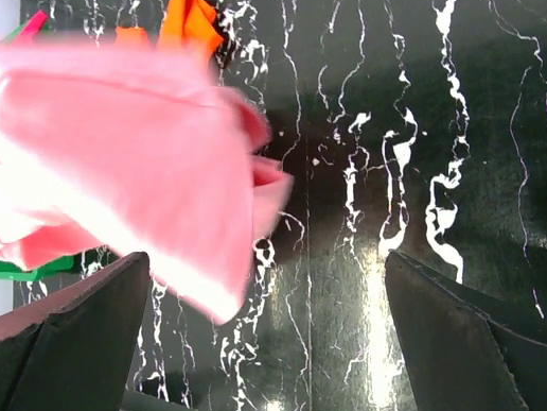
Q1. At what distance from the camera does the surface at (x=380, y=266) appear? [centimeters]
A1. 34.3 cm.

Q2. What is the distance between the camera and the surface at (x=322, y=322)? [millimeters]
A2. 369 mm.

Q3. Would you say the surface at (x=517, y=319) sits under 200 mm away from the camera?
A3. Yes.

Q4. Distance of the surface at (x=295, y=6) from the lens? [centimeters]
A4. 40.4 cm.

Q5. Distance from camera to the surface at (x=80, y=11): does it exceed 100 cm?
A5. No.

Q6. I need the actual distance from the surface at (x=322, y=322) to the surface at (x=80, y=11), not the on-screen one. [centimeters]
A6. 58.6 cm.

